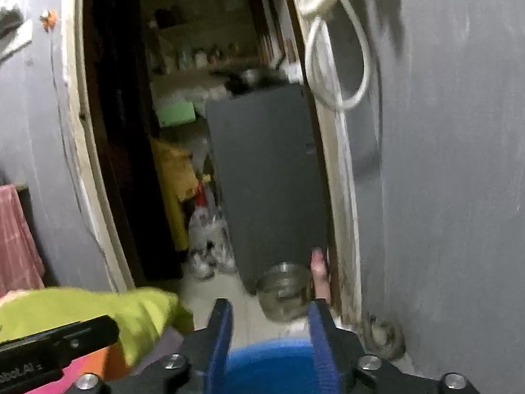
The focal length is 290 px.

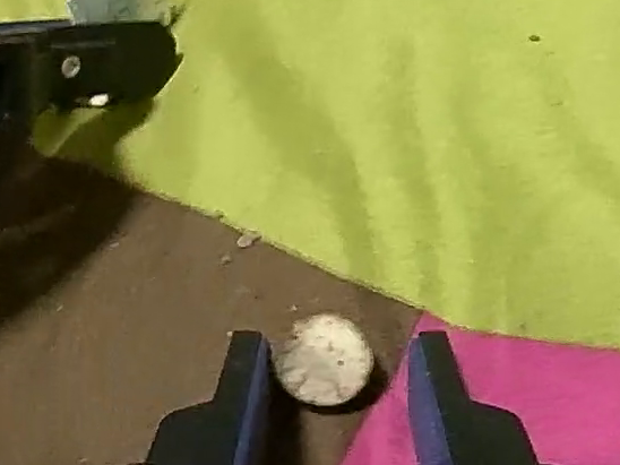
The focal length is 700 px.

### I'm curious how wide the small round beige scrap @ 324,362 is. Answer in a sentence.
Width-wise, the small round beige scrap @ 324,362 comes in at 1.8 cm.

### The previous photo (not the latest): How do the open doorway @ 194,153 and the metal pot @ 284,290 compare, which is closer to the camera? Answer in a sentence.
Between the open doorway @ 194,153 and the metal pot @ 284,290, the one that comes first in depth is the metal pot.

